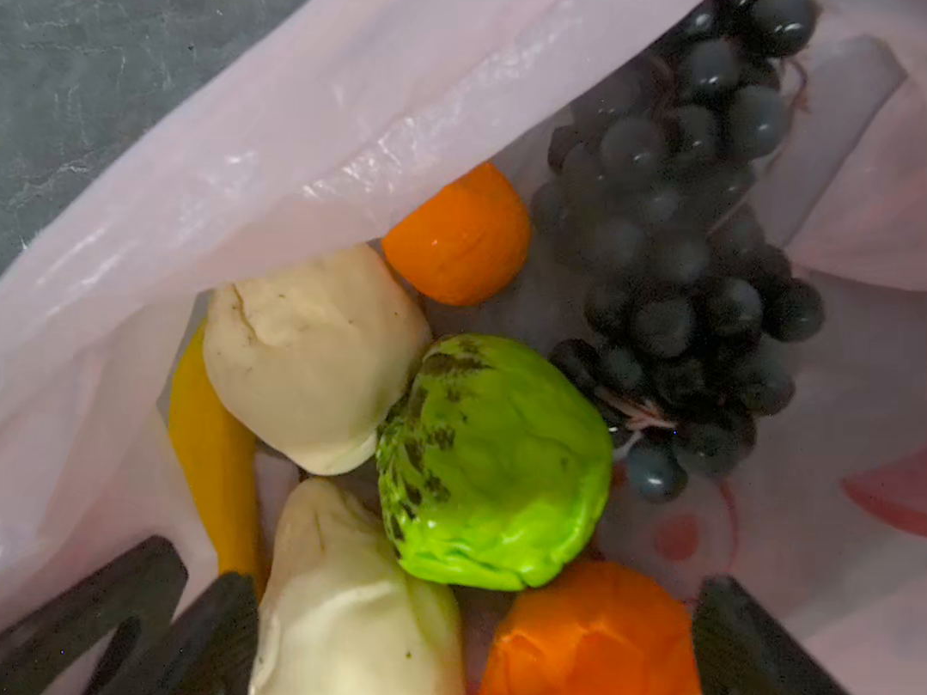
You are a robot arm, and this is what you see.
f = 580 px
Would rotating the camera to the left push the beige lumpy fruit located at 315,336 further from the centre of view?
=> no
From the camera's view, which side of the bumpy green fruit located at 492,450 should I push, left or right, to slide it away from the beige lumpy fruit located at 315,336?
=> left
